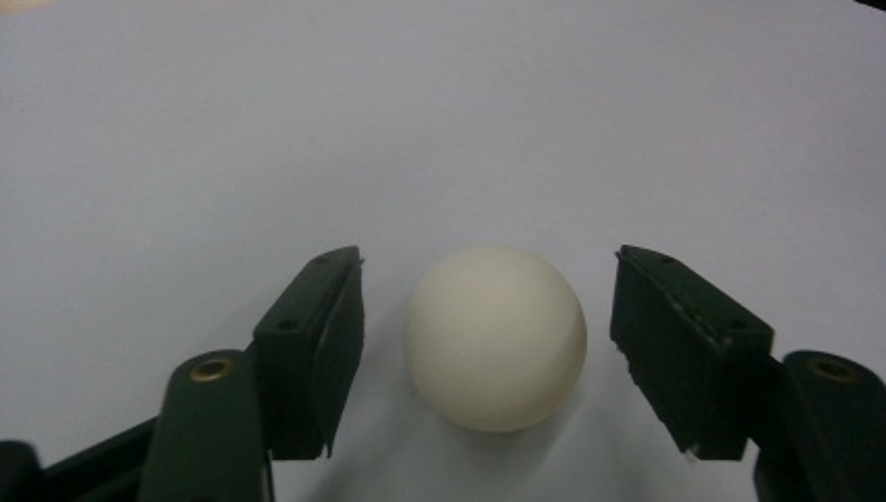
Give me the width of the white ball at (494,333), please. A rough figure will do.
0.04 metres

